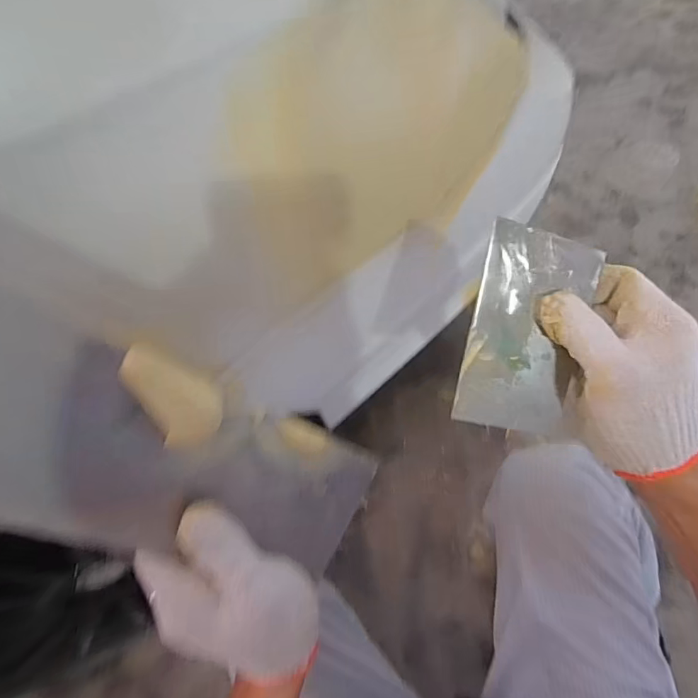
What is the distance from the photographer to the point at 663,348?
0.271 meters

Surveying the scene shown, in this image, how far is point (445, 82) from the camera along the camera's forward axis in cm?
41.2

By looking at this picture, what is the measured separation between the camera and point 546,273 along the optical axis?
30.6 centimetres

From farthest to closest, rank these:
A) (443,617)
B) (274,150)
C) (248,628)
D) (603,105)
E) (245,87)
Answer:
(603,105), (443,617), (274,150), (245,87), (248,628)

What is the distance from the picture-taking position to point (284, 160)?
36.2 centimetres

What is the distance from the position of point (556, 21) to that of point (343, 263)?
2.162m

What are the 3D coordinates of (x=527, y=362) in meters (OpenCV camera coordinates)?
(0.123, 0.009, 0.319)

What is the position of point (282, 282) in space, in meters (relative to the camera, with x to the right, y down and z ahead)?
(-0.059, -0.060, 0.409)

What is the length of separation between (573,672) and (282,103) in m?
0.592

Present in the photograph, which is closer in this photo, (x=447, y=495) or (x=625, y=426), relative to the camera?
(x=625, y=426)

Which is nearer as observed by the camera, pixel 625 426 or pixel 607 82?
pixel 625 426

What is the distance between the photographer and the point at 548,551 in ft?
1.639

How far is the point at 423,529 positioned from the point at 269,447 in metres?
0.768

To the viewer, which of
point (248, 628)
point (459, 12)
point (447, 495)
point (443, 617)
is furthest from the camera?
point (447, 495)

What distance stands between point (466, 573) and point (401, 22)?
0.897 m

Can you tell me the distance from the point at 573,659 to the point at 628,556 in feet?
0.395

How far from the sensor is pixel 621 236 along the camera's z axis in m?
1.326

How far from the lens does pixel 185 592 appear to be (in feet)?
0.814

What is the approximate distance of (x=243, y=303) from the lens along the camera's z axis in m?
0.383

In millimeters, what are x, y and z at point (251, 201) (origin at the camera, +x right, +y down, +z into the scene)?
(-76, -115, 358)

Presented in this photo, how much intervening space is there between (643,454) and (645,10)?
2587mm

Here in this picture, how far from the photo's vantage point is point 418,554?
0.914m

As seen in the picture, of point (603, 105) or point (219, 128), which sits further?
point (603, 105)
